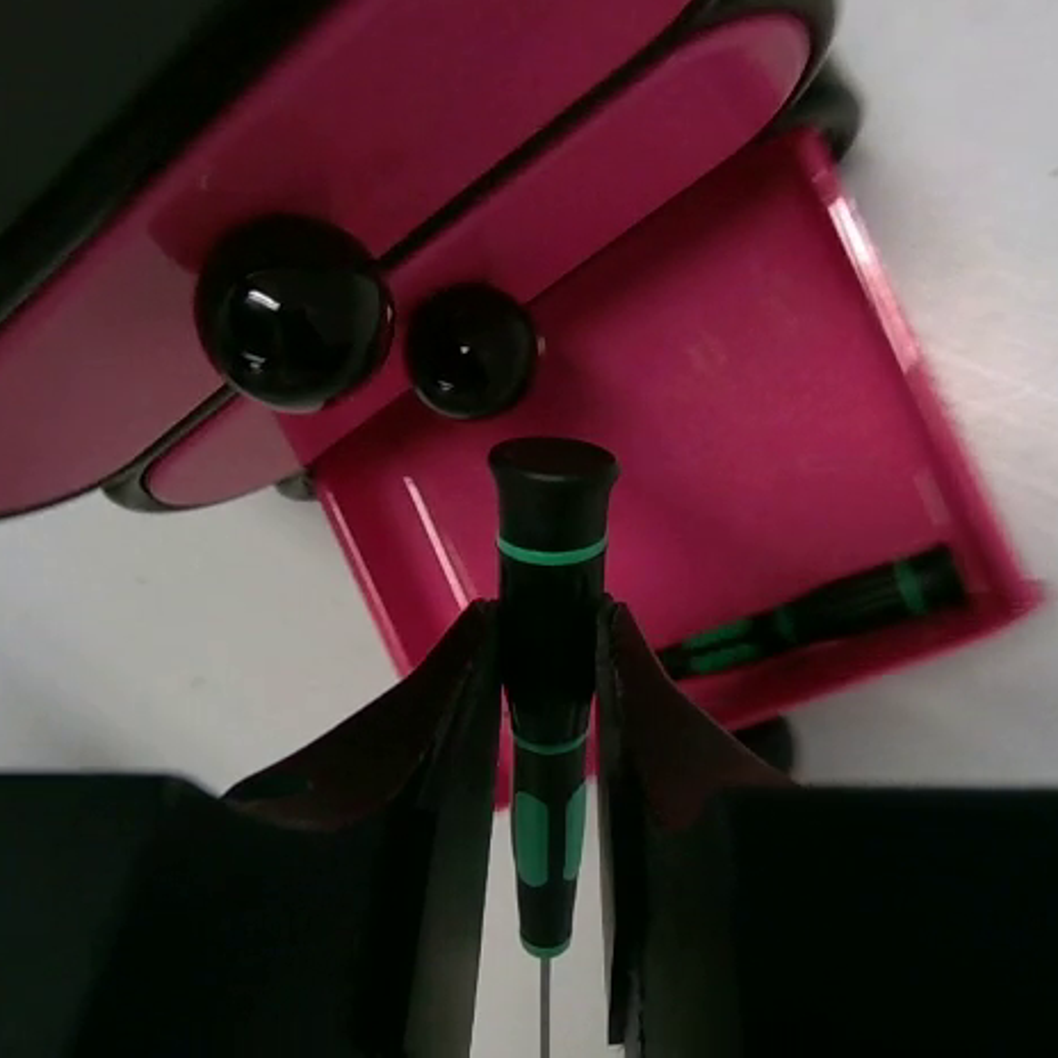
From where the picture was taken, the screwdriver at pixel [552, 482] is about 5 inches away.
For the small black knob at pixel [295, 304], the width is 1 inch.
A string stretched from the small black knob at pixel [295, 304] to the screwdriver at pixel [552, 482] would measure 2 inches.
